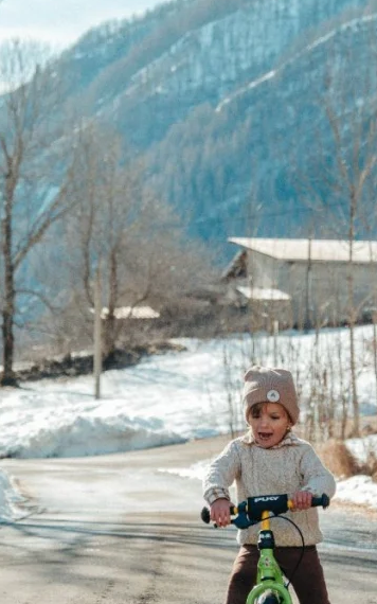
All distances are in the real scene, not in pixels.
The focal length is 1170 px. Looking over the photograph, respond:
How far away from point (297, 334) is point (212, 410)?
46.5 feet

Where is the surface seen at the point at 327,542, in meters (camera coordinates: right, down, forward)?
(1.32, 2.27, 11.00)

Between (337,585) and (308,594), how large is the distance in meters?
2.93

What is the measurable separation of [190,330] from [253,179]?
46.9 metres

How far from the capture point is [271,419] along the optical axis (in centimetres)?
546

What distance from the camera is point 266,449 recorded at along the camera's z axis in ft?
18.1

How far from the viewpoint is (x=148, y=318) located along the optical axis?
6986 centimetres

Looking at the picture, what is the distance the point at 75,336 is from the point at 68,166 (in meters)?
10.8

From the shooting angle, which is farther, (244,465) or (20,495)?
(20,495)

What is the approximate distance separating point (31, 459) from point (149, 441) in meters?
4.92

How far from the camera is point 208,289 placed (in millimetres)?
74976

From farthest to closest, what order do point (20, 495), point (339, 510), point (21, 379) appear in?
point (21, 379) > point (20, 495) > point (339, 510)

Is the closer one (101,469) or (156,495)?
(156,495)

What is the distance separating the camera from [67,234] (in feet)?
226

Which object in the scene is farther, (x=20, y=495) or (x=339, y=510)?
(x=20, y=495)

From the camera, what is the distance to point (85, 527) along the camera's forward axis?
12867 millimetres

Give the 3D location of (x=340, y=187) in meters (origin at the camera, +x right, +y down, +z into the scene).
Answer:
(3.43, -2.59, 26.38)

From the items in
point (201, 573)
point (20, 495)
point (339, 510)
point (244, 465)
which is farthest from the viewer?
point (20, 495)

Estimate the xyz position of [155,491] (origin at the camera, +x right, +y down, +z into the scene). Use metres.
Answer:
(-0.59, 3.34, 20.57)

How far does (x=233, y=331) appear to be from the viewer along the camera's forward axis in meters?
66.2

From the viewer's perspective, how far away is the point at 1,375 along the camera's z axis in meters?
58.3

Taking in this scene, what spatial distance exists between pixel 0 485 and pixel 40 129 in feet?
150

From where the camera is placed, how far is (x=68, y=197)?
6190cm
